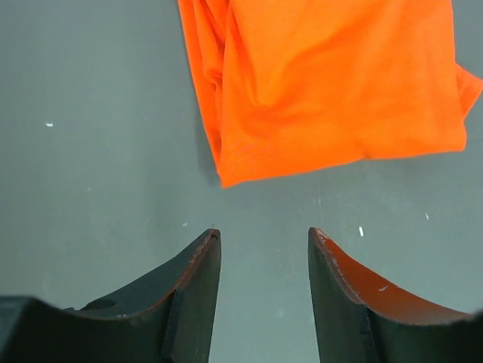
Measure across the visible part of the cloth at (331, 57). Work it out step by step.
Physical size: about 20.4 cm
Opposite edges: (193, 79), (453, 39)
Apparent size = sqrt((453 - 193)^2 + (79 - 39)^2) = 263 px
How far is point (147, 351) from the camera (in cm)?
6.0
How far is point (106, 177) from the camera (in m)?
0.261
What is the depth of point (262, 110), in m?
0.241
